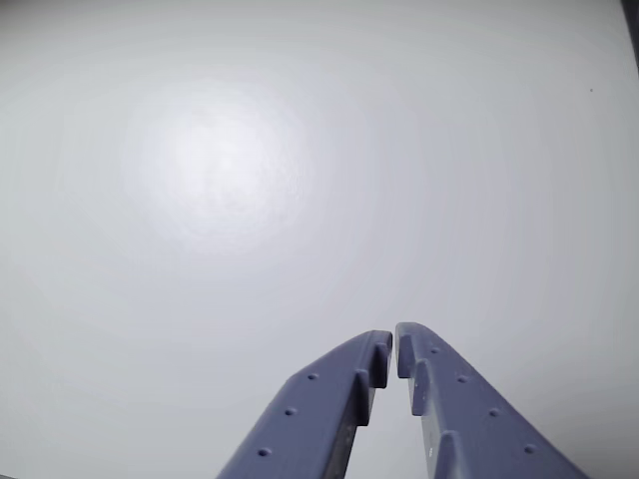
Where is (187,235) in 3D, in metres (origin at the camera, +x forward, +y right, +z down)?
(0.307, -0.100, -0.001)

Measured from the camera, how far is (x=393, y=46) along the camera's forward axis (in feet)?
1.063

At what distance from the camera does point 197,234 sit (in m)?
0.307

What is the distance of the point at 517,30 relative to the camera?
32.9 cm

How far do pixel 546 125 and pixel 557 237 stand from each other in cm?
7.1

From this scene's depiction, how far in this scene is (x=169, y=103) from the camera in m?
0.316

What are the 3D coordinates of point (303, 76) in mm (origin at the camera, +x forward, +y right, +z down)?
(320, -34, -97)

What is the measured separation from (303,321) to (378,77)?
15.2cm

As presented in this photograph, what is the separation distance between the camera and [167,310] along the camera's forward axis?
0.301 meters

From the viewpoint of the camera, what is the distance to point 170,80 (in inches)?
12.50

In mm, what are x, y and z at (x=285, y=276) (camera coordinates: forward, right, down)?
(306, -42, 23)

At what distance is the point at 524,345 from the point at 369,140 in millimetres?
151

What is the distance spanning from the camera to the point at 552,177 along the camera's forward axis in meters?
0.318

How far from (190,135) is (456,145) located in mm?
160

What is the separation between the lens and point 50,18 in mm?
322

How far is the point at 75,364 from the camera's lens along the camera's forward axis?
0.294 meters

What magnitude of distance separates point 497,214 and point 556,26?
0.474ft

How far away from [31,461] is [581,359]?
1.236ft
